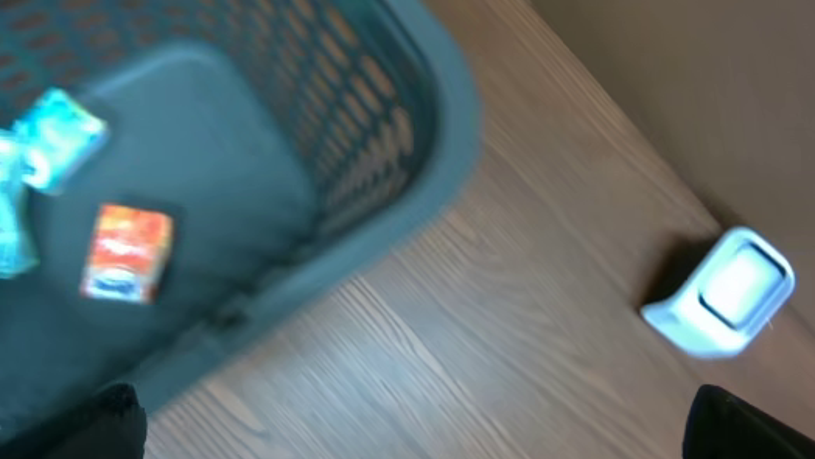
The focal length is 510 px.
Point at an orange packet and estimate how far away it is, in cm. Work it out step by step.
Location: (131, 238)
Edges: (117, 298), (139, 211)
Span in the image = √((139 − 117)² + (298 − 211)²) = 90 px
True span ≈ 7.2 cm
Depth = focal length × true span / span in the image = 510 × 7.2 / 90 = 40.8 cm
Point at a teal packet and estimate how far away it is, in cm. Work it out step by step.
Location: (58, 128)
Edges: (26, 169), (81, 108)
Span in the image = √((81 − 26)² + (169 − 108)²) = 82 px
True span ≈ 6.4 cm
Depth = focal length × true span / span in the image = 510 × 6.4 / 82 = 39.8 cm
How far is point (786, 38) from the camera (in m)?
0.446
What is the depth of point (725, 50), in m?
0.493
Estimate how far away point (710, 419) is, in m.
0.085
